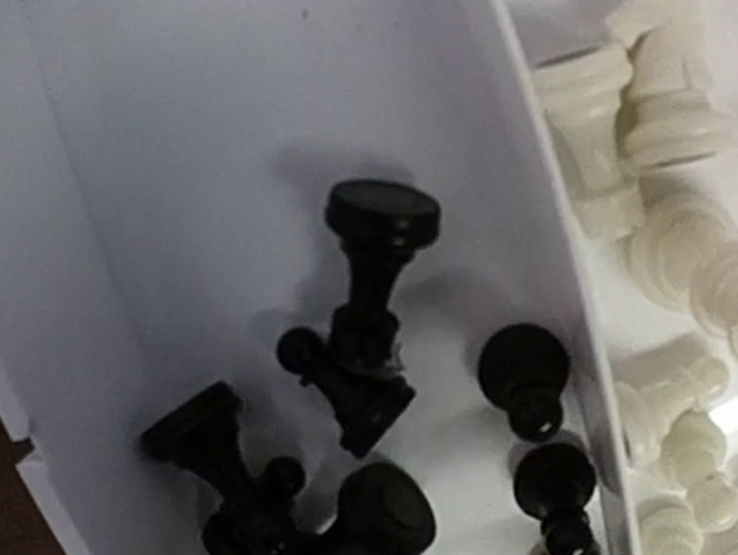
The spot at x=704, y=155 vs the spot at x=52, y=146: is the first one farther from the camera? Format: JSON
Answer:
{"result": false}
Need depth of the spot at x=531, y=26 from the camera. [cm] Roughly is fine. Format: JSON
Answer:
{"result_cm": 9}
From the camera's point of view, is the spot at x=476, y=35 more than 6cm away? Format: JSON
Answer:
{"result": true}
Please estimate how far the spot at x=212, y=311 lies from the spot at x=476, y=35. [cm] Roughly is fine. Format: JSON
Answer:
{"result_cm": 7}
What's the range from the camera to the spot at x=481, y=190? [cm] Roughly is fine. Format: JSON
Answer:
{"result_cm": 10}
The spot at x=52, y=146 and the spot at x=621, y=125: distance? [cm] Roughly is fine. Format: JSON
Answer:
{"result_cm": 10}
Depth comparison between the spot at x=621, y=125 and the spot at x=212, y=311: which is farther? Format: JSON
Answer:
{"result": "spot at x=212, y=311"}
